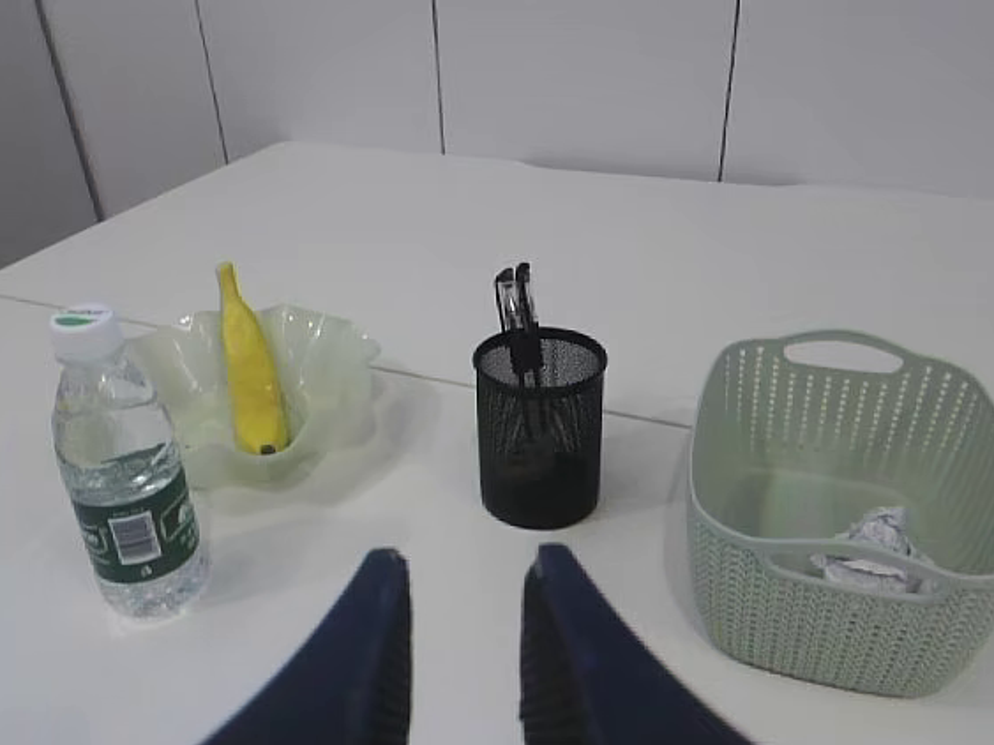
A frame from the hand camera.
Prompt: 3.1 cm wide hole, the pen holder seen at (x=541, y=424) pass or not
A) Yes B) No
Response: B

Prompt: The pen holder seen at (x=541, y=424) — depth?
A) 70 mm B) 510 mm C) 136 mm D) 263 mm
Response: B

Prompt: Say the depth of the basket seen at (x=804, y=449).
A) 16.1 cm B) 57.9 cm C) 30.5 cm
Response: B

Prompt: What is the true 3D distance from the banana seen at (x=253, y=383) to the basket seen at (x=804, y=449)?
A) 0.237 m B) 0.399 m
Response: B

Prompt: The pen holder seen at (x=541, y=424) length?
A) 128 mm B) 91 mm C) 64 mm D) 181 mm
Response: A

